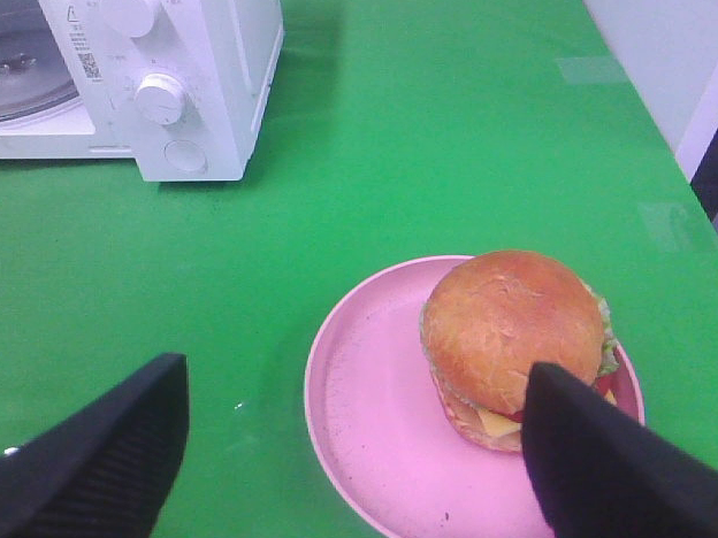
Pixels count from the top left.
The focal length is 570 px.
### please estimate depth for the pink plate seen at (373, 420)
~37.3 centimetres

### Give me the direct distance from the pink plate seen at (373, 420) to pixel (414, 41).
~51.5 centimetres

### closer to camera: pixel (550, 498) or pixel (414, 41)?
pixel (550, 498)

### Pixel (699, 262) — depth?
~45.8 centimetres

